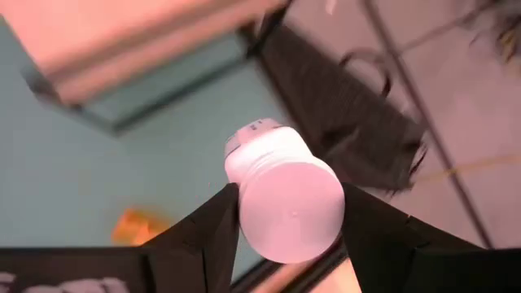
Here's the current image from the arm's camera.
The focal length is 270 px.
If this were one lens of a stereo pair, which would show the larger disparity between left and right images: the white bottle at pixel column 283, row 189 or the orange bottle at pixel column 136, row 226?
the white bottle
To push the orange bottle at pixel column 136, row 226 away from the white bottle at pixel column 283, row 189, should I put my hand on the left or right side of the orange bottle at pixel column 136, row 226, as seen from the camera?
right
Would it be incorrect to say the orange bottle at pixel column 136, row 226 sits farther from the lens than the white bottle at pixel column 283, row 189?
no
To push the orange bottle at pixel column 136, row 226 away from the white bottle at pixel column 283, row 189, should I put my hand on the right or left side of the orange bottle at pixel column 136, row 226, as seen from the camera?
right
